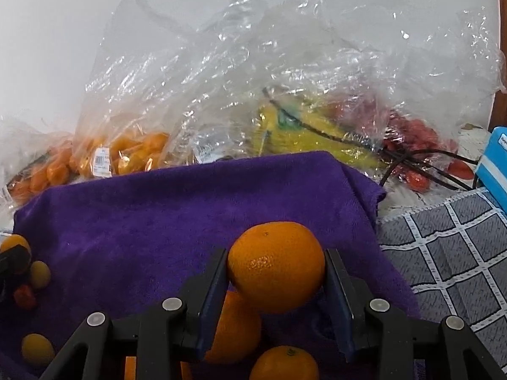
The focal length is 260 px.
To reach the horizontal middle of the picture, the purple towel at (121,243) must slide right.
The horizontal direction the purple towel at (121,243) must move in the image to reach the orange at (276,260) is right.
Relative to the purple towel at (121,243), the orange at (276,260) in camera depth is closer.
